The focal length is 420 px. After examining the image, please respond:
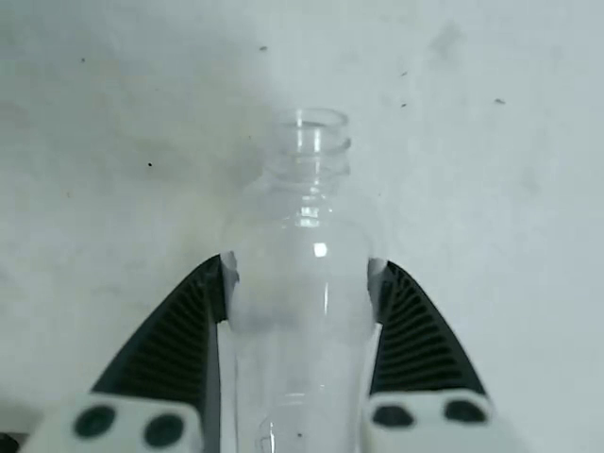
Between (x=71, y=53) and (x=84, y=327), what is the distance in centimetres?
10.6

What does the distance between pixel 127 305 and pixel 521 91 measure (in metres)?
0.165

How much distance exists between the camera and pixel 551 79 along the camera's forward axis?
140 mm

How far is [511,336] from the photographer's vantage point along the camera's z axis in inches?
6.98

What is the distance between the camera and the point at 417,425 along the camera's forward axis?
0.074m

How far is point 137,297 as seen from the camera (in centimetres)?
17.1

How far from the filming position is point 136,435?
7.1 centimetres

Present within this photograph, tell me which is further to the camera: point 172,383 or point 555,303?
point 555,303

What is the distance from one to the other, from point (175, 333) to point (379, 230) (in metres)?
0.085

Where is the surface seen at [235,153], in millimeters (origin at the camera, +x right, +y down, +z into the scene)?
(-26, -26, 149)

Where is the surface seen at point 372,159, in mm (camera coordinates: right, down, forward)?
(22, -24, 150)

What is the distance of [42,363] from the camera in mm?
183

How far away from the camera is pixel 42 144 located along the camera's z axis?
14.8cm

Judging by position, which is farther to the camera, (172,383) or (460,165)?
(460,165)

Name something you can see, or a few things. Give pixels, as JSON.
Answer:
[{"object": "clear bottle", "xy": [302, 217]}]

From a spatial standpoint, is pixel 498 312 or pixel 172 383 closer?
pixel 172 383

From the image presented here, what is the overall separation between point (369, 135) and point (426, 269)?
5.7cm

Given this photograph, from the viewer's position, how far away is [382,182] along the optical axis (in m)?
0.153
